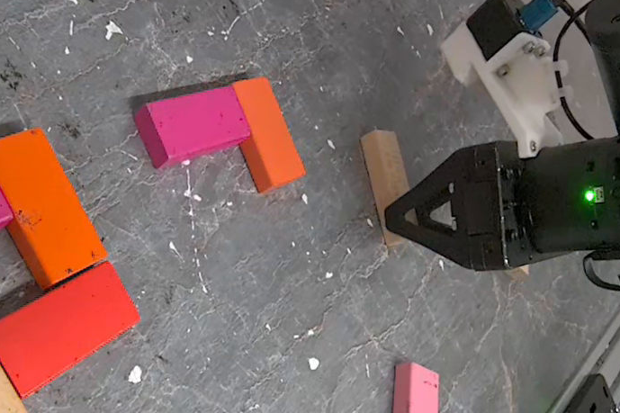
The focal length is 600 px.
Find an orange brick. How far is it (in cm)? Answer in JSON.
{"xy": [56, 235], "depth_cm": 25.1}
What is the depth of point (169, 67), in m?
0.327
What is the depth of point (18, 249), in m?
0.252
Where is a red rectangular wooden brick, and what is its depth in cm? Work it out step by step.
Pixel: (38, 340)
Endpoints: (2, 364), (126, 291)
Size in the image = sqrt((126 - 2)^2 + (364 - 291)^2) = 144 px
Actual size: about 5.6 cm
Depth = focal length * actual size / size in the image = 600 * 5.6 / 144 = 23.3 cm
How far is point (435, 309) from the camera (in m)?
0.435
